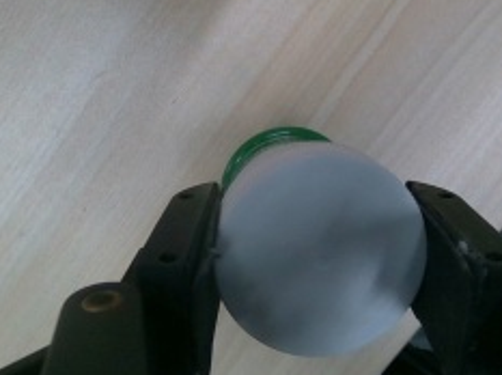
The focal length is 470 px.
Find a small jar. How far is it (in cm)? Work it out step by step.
Position in the image: (319, 246)
Edge pixels: (310, 357), (331, 142)
Apparent span = √((331 − 310)² + (357 − 142)²) = 216 px
Actual span ≈ 3.9 cm
Depth = focal length × actual span / apparent span = 470 × 3.9 / 216 = 8.5 cm
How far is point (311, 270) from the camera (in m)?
0.081
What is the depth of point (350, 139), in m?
0.165
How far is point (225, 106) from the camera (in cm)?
15.6
